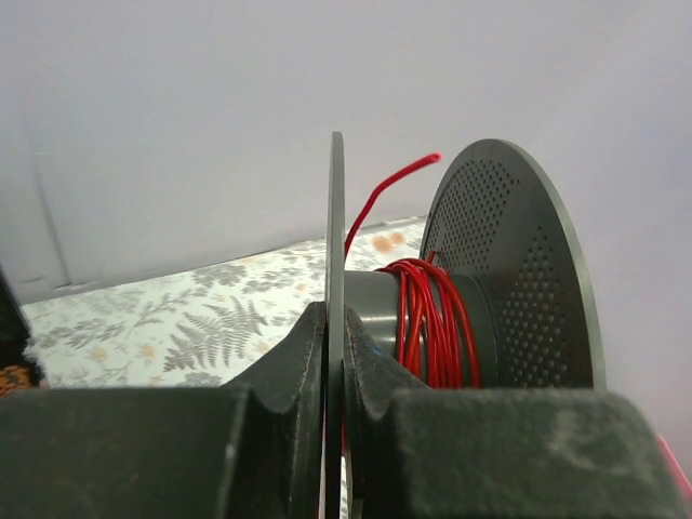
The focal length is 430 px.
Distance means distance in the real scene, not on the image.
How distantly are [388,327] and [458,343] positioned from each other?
27mm

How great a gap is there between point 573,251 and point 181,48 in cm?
38.7

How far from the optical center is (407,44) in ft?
1.62

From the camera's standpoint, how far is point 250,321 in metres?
0.63

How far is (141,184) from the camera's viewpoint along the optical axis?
49.0 cm

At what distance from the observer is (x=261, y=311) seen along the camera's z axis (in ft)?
2.12

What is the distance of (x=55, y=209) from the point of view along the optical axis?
1.528 ft

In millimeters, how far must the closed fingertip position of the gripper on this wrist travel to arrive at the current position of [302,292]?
541

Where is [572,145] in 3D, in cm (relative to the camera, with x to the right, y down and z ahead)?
(41.6, -20.9, 74.4)

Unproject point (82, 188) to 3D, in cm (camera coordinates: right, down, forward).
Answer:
(-27.9, -8.2, 46.0)

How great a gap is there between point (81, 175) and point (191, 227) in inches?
6.64

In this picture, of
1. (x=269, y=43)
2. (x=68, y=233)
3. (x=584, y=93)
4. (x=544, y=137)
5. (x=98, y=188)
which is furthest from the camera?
(x=544, y=137)

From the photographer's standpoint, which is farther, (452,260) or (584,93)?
(584,93)

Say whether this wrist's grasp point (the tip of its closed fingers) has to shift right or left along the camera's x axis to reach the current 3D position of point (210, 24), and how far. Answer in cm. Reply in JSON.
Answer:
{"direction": "left", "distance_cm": 11.2}

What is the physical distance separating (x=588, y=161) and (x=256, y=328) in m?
0.62

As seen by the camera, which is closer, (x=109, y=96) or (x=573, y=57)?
(x=109, y=96)

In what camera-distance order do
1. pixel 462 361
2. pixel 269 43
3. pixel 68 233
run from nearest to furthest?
pixel 462 361 < pixel 269 43 < pixel 68 233

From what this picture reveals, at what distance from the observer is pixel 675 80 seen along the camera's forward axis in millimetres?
602

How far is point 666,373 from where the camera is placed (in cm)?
69.2

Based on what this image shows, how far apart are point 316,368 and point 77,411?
62 millimetres

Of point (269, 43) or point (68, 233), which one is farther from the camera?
point (68, 233)

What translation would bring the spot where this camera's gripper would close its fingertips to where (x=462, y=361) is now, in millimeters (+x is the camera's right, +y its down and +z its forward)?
(48, 19, 10)

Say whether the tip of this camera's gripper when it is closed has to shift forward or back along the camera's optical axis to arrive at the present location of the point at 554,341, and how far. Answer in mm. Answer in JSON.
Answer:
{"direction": "back", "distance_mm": 28}

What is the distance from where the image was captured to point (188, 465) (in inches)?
1.22

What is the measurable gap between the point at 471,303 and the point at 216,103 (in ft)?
1.25

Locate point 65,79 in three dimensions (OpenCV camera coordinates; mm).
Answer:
(-232, -157, 358)

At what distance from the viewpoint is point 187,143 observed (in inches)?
18.54
